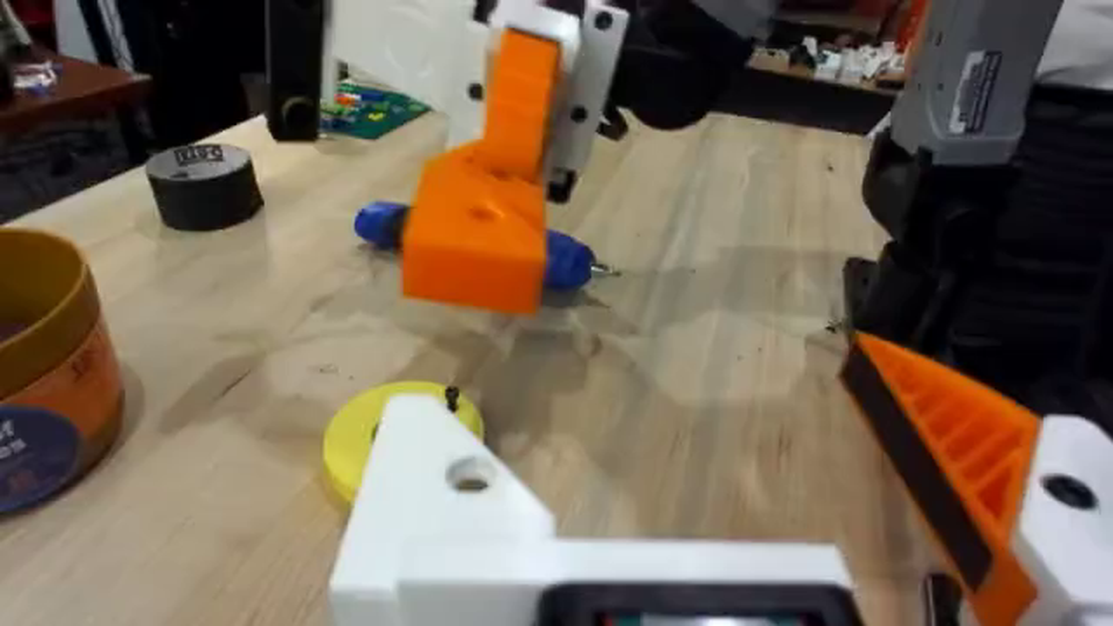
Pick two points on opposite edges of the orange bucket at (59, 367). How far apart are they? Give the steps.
Real span ~ 13.9 cm
Opposite edges: (61, 239), (61, 487)
Span in the image = 487 - 239 = 248 px
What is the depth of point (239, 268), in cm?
51.7
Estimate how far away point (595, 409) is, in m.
0.406
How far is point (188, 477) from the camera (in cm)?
34.5
